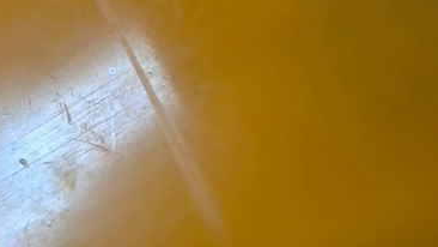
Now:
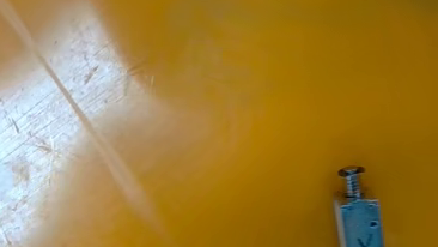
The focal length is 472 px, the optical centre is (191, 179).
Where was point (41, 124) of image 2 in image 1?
[102, 114]
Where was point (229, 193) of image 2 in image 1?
[344, 236]
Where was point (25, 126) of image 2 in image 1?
[81, 115]
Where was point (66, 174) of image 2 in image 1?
[126, 186]
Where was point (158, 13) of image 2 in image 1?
out of view
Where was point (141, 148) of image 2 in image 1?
[234, 161]
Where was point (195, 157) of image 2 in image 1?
[305, 182]
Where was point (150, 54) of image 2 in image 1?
[264, 36]
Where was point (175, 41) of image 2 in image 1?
[301, 21]
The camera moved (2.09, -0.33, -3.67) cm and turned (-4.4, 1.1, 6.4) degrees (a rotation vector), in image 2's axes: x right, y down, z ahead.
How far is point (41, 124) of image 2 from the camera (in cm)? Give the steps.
Match in image 1: (102, 114)
Lens distortion: small
Corrected for the turn = (102, 114) rotated by (4.4, -1.1, -6.4) degrees = (83, 87)
Shift in x = 83 - 41 = 42 px
Pixels from centre = 83 - 191 = -108 px
Depth = (focal length * move right - pixels from centre * move ahead) / shift = (472 * 2.09 - (-108) * (-3.67)) / 42 = (986.48 - 396.36) / 42 = 590.12 / 42 = 14.1 cm
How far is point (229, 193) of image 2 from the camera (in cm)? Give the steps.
Match in image 1: (344, 236)
Lens distortion: small
Corrected for the turn = (344, 236) rotated by (4.4, -1.1, -6.4) degrees = (337, 183)
Shift in x = 337 - 229 = 108 px
Pixels from centre = 337 - 191 = 146 px
Depth = (focal length * move right - pixels from centre * move ahead) / shift = (472 * 2.09 - 146 * (-3.67)) / 108 = (986.48 - (-535.82)) / 108 = 1522.3 / 108 = 14.1 cm
